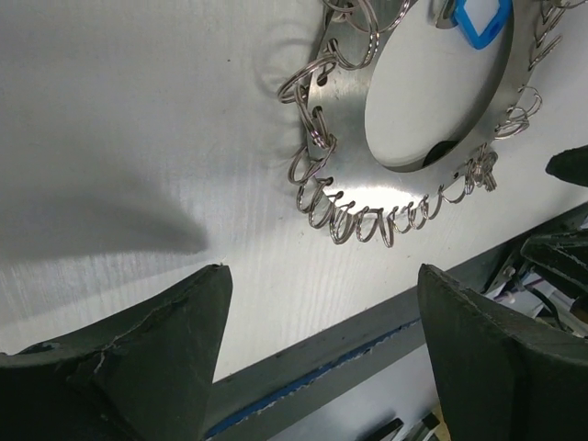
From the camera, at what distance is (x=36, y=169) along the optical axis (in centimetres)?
10.9

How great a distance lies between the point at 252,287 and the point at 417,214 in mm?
110

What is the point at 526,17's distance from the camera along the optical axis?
0.177 meters

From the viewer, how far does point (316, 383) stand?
30.9 cm

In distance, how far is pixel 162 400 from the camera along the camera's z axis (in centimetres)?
9.3

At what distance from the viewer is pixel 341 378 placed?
0.336m

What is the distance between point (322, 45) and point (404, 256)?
168 millimetres

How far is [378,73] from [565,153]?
0.455 feet

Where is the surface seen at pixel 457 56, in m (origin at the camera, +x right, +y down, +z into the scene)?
(0.073, -0.072, 0.170)

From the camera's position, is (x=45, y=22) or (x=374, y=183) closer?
(x=45, y=22)

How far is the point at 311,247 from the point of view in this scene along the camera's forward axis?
19.6 centimetres

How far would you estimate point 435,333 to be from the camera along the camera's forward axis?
12.0 centimetres

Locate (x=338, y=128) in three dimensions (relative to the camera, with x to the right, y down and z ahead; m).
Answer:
(0.018, -0.036, 0.156)

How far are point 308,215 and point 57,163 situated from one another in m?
0.099

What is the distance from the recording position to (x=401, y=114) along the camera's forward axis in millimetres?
174

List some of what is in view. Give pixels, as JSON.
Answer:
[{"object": "keyring", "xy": [336, 148]}]

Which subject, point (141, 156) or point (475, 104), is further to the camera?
point (475, 104)

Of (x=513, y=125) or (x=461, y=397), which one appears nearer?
(x=461, y=397)
